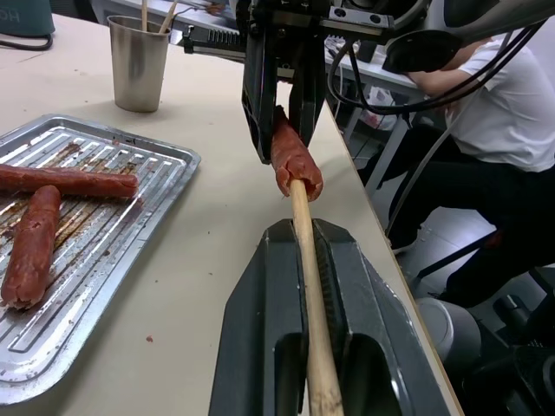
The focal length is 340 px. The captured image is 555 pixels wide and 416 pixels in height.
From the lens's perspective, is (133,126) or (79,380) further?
(133,126)

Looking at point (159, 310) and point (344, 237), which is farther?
point (159, 310)

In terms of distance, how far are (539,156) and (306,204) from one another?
1522 millimetres

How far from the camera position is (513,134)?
1.263 m

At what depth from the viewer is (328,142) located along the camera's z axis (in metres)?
0.447

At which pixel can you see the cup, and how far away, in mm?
(137, 62), 361 mm

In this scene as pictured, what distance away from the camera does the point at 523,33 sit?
28.6 cm

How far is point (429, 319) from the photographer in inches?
15.32

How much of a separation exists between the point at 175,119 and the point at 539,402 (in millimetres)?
436

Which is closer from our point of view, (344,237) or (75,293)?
(344,237)

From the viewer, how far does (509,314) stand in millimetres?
541

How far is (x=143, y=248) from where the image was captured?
205 mm

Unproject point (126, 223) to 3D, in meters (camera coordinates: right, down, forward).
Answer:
(-0.096, 0.008, 0.227)

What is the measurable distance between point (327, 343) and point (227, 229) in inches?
7.60

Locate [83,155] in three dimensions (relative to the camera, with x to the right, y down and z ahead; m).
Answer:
(-0.152, -0.045, 0.278)

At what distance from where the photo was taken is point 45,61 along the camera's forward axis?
0.448 meters

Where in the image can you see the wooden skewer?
(305, 259)

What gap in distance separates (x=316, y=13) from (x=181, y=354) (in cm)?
18.1

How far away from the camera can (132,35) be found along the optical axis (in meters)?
0.345
